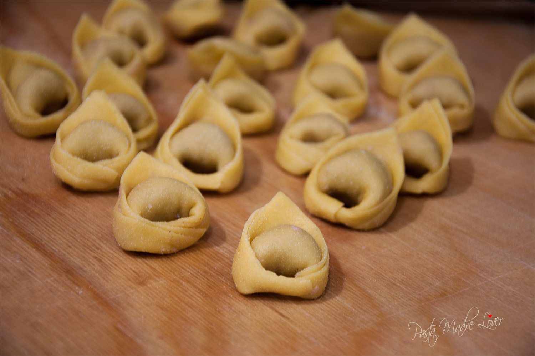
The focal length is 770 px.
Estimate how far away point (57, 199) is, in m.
0.25
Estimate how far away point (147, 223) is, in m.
0.23
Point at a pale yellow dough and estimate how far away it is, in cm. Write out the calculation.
Location: (204, 141)
Endpoints: (191, 88), (217, 191)
Apparent span = sqrt((217 - 191)**2 + (191 - 88)**2) = 106 px
True span ~ 3.6 cm
Distance = focal length * true span / apparent span = 770 * 3.6 / 106 = 26.2 cm
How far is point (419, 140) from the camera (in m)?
0.27
